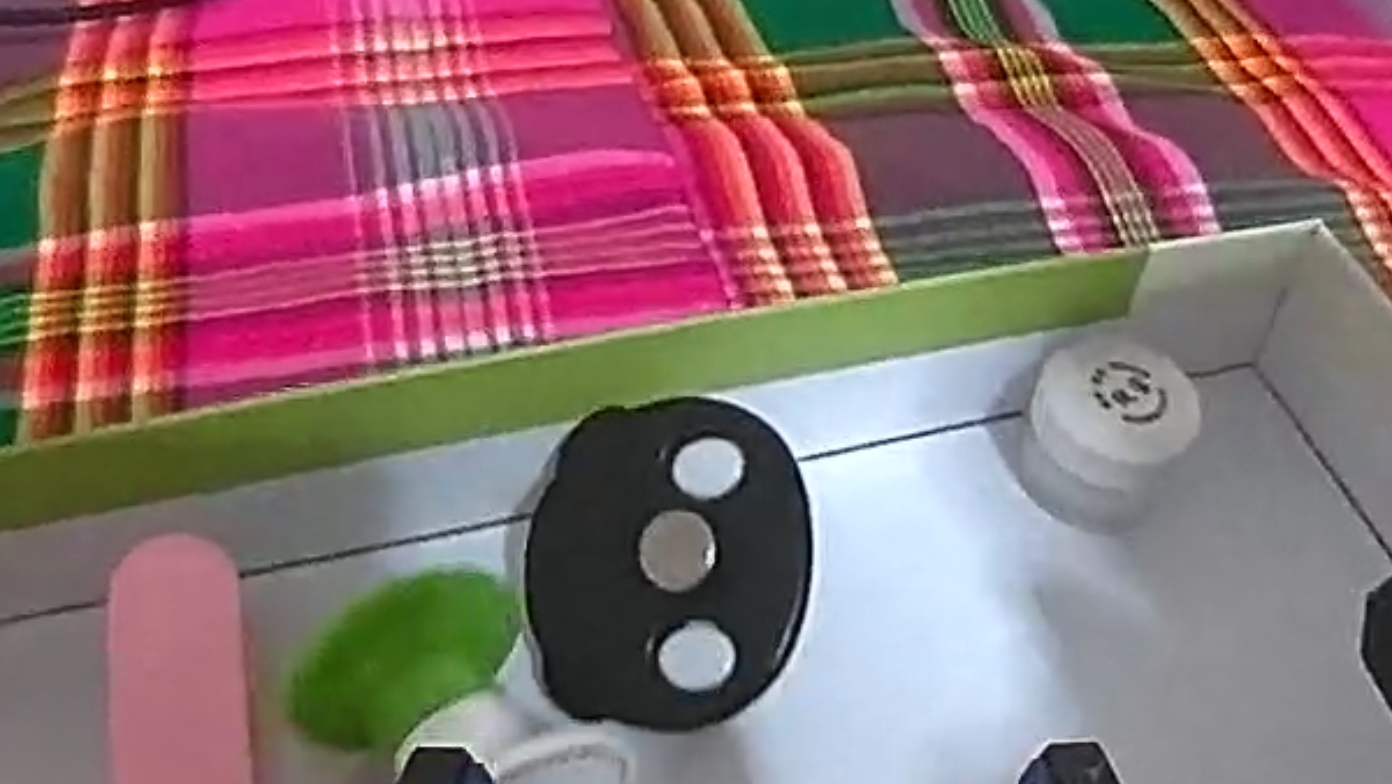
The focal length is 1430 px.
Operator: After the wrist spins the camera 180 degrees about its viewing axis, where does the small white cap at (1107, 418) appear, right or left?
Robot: left
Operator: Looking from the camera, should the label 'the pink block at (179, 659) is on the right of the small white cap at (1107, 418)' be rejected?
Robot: yes
